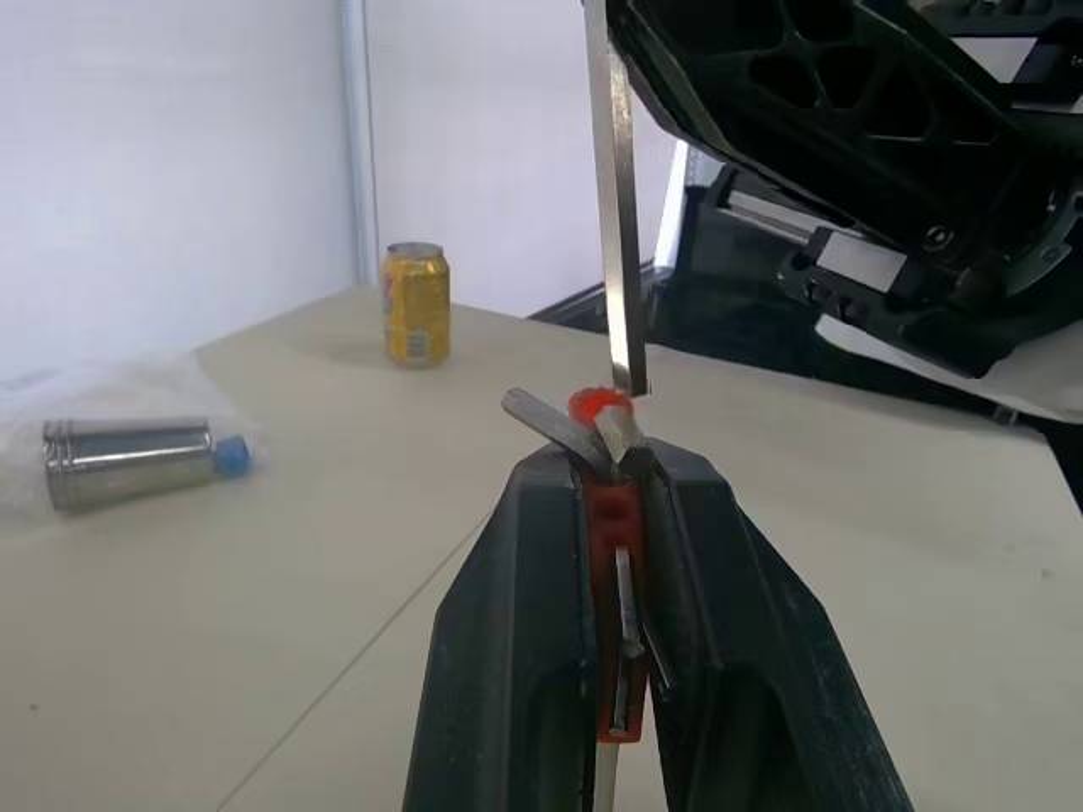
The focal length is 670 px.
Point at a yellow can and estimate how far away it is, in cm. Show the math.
Position in the image: (415, 271)
Edge pixels: (416, 242), (416, 366)
Size in pixels = 366 - 242 = 124 px
True size: about 12.0 cm
Depth = focal length * true size / size in pixels = 670 * 12.0 / 124 = 64.8 cm
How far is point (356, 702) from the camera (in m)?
0.312
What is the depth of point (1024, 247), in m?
0.104
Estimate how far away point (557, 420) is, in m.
0.091
